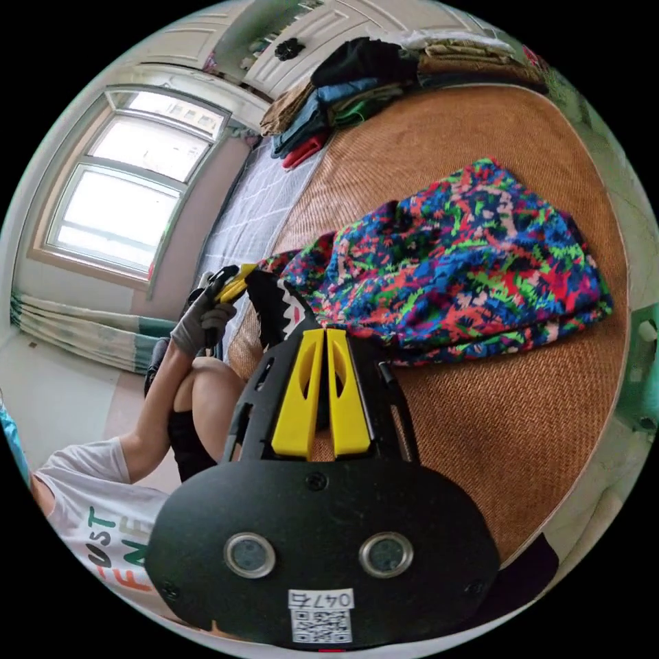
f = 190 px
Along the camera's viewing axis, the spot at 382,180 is 31.8cm out.
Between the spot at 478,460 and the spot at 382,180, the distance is 49.2cm.
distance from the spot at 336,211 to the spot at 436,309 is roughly 34.9cm
